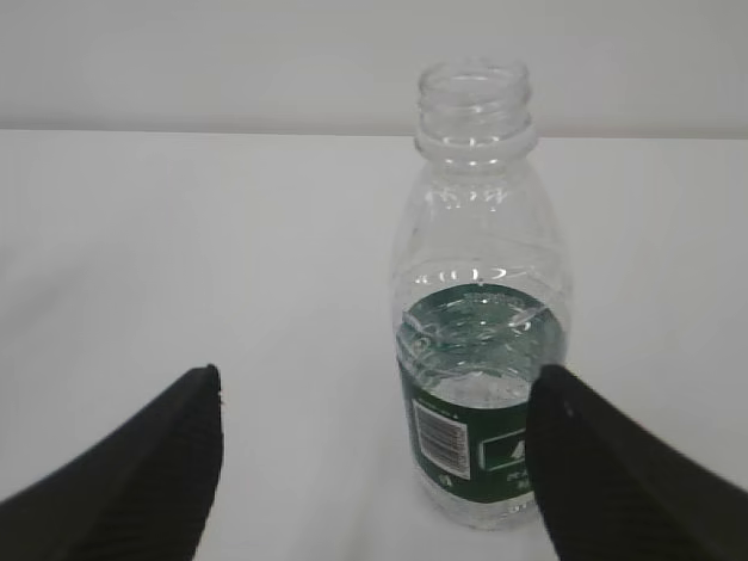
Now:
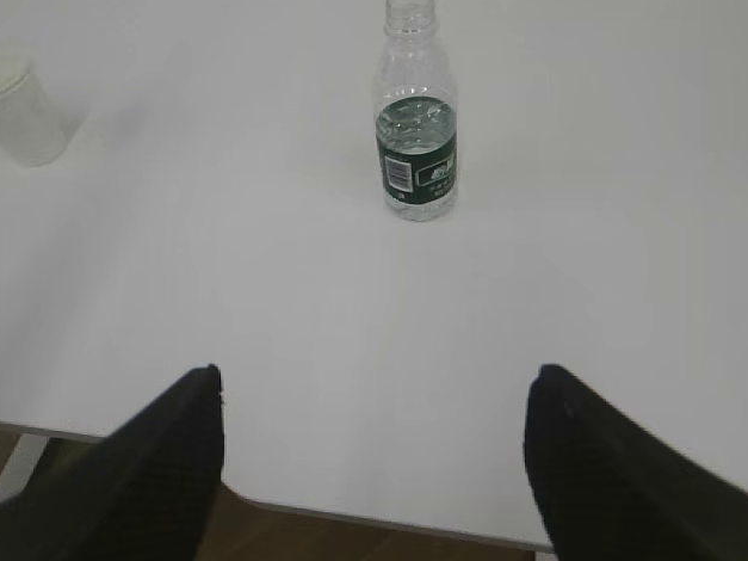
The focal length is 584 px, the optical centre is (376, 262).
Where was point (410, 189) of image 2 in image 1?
[466, 472]
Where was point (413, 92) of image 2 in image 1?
[476, 277]
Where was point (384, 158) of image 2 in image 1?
[413, 402]
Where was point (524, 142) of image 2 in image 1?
[676, 374]
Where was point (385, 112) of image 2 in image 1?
[415, 315]
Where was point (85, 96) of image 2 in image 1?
[0, 262]
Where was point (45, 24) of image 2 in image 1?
[3, 175]
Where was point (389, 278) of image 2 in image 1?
out of view
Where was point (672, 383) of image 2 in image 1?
out of view
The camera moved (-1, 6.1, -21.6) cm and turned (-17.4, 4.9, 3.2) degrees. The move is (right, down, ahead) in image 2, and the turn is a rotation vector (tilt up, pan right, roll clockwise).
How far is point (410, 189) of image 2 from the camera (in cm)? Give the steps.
Match in image 1: (466, 472)
Lens distortion: small
Corrected for the turn = (466, 472) rotated by (17.4, -4.9, -3.2) degrees = (417, 282)
Disparity in y = 282 - 189 = 93 px
Pixels from centre = 282 - 262 = 20 px
Depth = (focal length * move down - pixels from centre * move ahead) / disparity = (584 * 6.1 - 20 * (-21.6)) / 93 = (3562.4 - (-432)) / 93 = 3994.4 / 93 = 43.0 cm
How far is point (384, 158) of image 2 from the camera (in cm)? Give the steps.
Match in image 1: (413, 402)
Lens distortion: small
Corrected for the turn = (413, 402) rotated by (17.4, -4.9, -3.2) degrees = (365, 221)
Disparity in y = 221 - 158 = 63 px
Pixels from centre = 221 - 262 = -41 px
Depth = (focal length * move down - pixels from centre * move ahead) / disparity = (584 * 6.1 - (-41) * (-21.6)) / 63 = (3562.4 - 885.6) / 63 = 2676.8 / 63 = 42.5 cm
